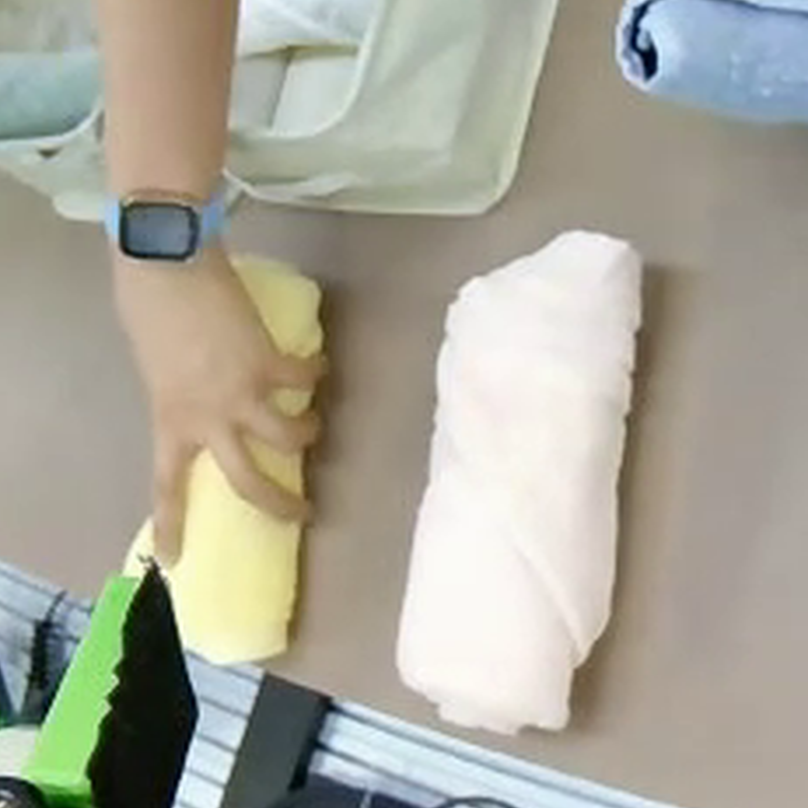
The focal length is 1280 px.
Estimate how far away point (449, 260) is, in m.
0.729
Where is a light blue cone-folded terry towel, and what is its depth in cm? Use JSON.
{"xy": [799, 8], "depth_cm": 50.9}
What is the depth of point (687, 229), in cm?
65.1
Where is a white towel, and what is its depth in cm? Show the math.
Pixel: (512, 575)
Edges: (489, 730), (560, 239)
Apparent size = √((560 - 489)² + (730 - 239)²) = 496 px
True size ≈ 23.7 cm
Distance from the camera = focal length · true size / apparent size = 1280 · 23.7 / 496 = 61.2 cm
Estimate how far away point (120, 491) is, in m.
0.826
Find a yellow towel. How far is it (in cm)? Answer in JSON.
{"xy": [232, 578], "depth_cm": 67.8}
